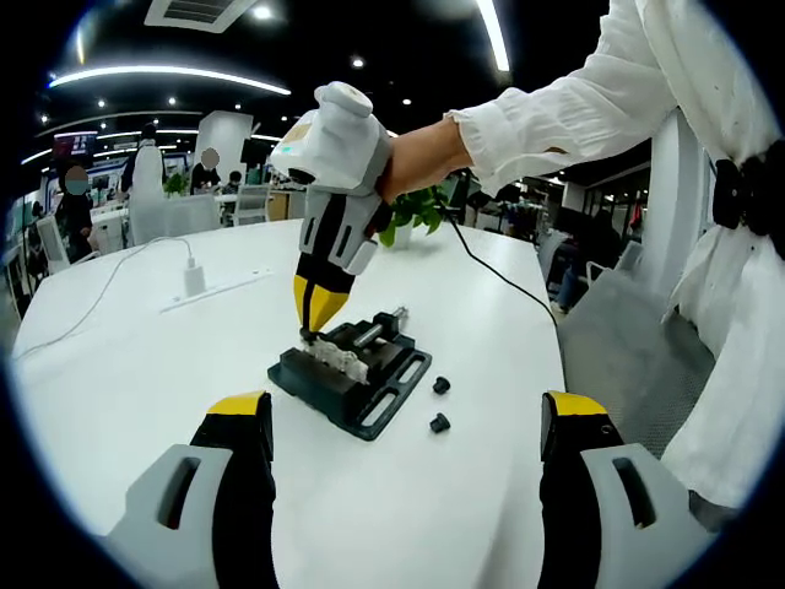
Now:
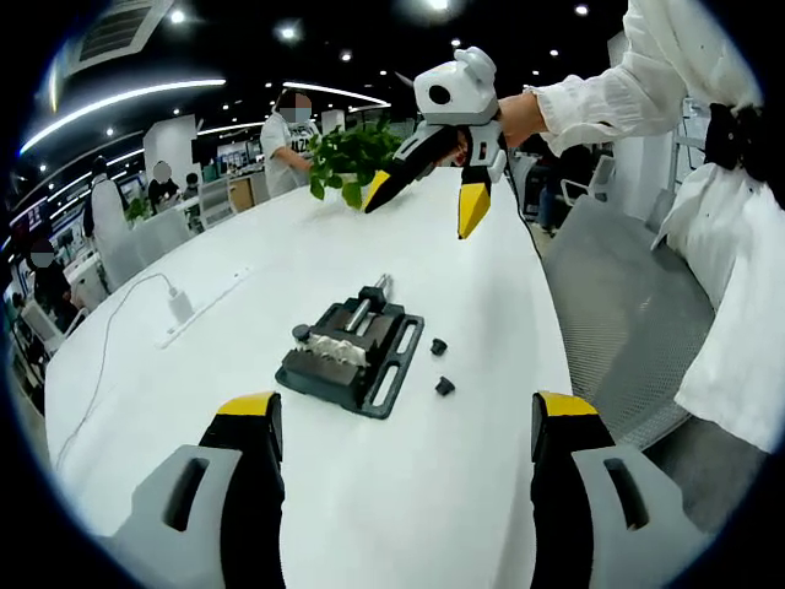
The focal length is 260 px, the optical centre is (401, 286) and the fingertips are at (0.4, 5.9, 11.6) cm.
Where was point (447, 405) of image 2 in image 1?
[440, 441]
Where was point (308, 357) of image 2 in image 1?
[308, 360]
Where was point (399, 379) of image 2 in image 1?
[394, 407]
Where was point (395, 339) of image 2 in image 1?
[399, 368]
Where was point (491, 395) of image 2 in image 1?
[485, 441]
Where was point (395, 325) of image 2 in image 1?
[402, 355]
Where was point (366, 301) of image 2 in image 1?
[378, 326]
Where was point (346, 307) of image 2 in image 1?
[357, 328]
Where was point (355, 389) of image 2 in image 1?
[347, 403]
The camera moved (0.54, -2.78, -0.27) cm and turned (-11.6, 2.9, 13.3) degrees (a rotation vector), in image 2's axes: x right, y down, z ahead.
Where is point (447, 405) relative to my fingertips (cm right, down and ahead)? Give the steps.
In image 1: (440, 441)
Lens distortion: too large to triangulate
Depth by eye ≈ 23.2 cm
Right of the camera ≈ 4.5 cm
Down from the camera ≈ 11.6 cm
Offset = (right, down, depth) - fingertips = (4.5, 11.6, 23.2) - (0.4, 5.9, 11.6) = (4.1, 5.7, 11.6) cm
If I closed now, would that point be between the fingertips? no
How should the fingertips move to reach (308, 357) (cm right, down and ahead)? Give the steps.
In image 1: (308, 360)
Lens distortion: small
Corrected for the turn = (308, 360) rotated by (11.6, -2.9, -13.3) degrees = (311, 327)
Disparity in y = 327 - 357 = -30 px
Pixels from centre = 327 - 286 = 41 px
Depth = (focal length · move down - pixels from centre · move ahead) / disparity = (260 · (-2.78) - 41 · (-0.27)) / (-30) = (-722.8 - (-11.07)) / (-30) = -711.73 / (-30) = 23.7 cm
Right of the camera ≈ -9.2 cm
Down from the camera ≈ 7.0 cm
Offset = (right, down, depth) - fingertips = (-9.2, 7.0, 23.7) - (0.4, 5.9, 11.6) = (-9.6, 1.1, 12.1) cm
If I closed now, would that point be between the fingertips? no
